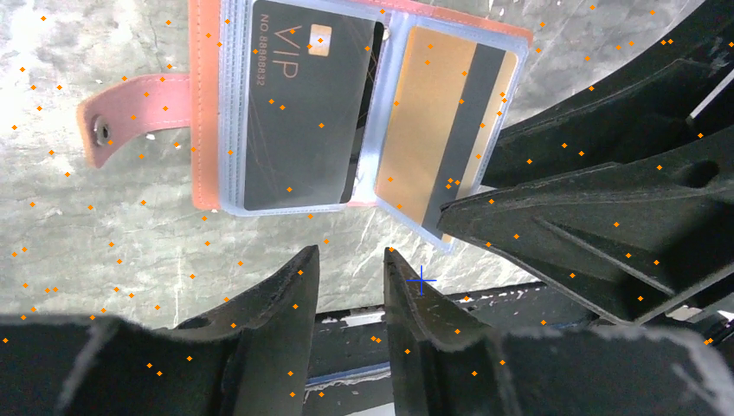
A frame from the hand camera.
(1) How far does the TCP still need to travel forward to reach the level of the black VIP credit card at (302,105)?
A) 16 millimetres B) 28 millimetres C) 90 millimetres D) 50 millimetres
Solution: D) 50 millimetres
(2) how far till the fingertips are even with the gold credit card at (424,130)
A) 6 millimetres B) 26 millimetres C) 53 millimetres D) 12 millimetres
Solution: C) 53 millimetres
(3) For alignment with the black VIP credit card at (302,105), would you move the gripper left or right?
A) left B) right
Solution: A) left
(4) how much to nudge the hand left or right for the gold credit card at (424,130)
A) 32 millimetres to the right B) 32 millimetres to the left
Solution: A) 32 millimetres to the right
